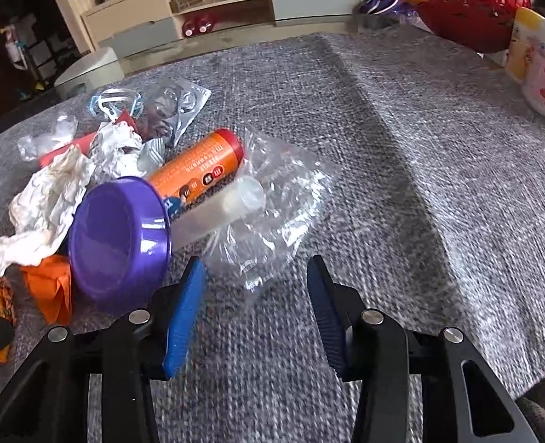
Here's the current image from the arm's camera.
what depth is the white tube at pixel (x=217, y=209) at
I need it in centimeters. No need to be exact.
11 centimeters
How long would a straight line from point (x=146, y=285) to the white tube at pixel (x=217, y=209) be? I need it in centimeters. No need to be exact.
5 centimeters
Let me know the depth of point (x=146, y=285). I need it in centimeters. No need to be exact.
12 centimeters
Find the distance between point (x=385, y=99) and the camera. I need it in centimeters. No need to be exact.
21 centimeters
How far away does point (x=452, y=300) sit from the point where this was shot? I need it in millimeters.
112 millimeters
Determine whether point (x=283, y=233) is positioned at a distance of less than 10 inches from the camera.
Yes
